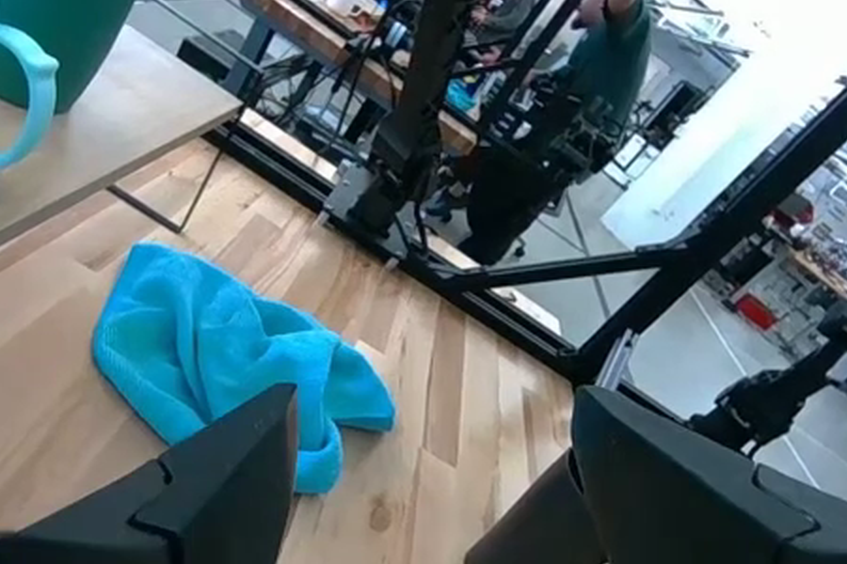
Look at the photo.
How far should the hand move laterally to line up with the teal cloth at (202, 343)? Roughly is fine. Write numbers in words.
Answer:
fifteen centimetres to the left
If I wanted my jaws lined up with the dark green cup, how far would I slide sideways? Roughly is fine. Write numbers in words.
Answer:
seventeen centimetres to the left
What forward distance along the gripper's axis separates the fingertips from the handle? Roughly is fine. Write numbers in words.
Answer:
fourteen centimetres
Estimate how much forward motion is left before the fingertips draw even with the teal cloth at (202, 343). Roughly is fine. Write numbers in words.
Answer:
thirty-two centimetres
